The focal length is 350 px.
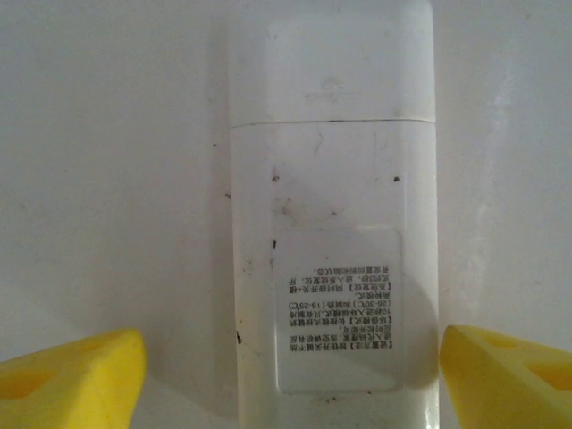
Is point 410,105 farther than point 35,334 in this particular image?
No

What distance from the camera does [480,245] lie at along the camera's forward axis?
0.103m

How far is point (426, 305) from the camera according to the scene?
3.44 inches

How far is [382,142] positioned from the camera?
85 millimetres

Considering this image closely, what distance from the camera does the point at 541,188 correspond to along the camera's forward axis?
102mm

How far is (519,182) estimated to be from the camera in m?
0.102

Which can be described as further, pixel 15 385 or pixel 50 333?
pixel 50 333

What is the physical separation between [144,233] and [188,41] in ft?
0.189

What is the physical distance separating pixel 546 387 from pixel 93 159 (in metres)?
0.120

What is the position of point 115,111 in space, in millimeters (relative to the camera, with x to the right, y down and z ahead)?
(-50, -30, 102)

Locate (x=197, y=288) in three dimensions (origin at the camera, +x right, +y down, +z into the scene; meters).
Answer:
(-0.026, 0.022, 0.104)

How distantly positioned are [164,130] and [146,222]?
2.7 centimetres

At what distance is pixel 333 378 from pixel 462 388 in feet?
0.101

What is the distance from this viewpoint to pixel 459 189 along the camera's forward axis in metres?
0.102

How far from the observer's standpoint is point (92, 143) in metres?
0.103

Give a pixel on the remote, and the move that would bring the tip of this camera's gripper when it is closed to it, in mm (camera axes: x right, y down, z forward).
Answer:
(331, 223), offset (9, -32, -8)

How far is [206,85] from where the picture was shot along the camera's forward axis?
10.2 centimetres
